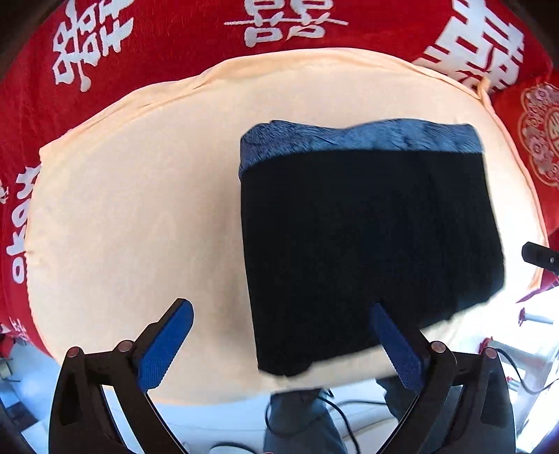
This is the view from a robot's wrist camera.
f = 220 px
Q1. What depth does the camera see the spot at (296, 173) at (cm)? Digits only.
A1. 14.8

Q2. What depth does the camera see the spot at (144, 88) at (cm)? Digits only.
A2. 24.2

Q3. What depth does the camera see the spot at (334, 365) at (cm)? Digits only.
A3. 21.3

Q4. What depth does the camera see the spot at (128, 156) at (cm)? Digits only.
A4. 23.1

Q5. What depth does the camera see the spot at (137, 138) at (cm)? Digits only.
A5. 23.6

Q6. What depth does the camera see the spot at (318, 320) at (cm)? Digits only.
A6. 14.4

